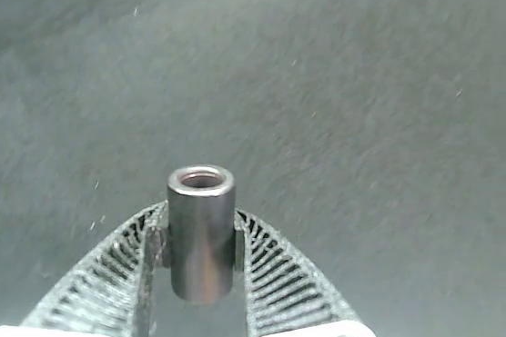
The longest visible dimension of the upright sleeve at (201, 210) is 4.1 cm.
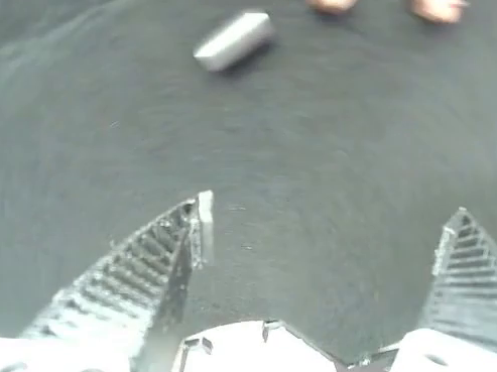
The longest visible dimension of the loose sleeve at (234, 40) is 4.1 cm.
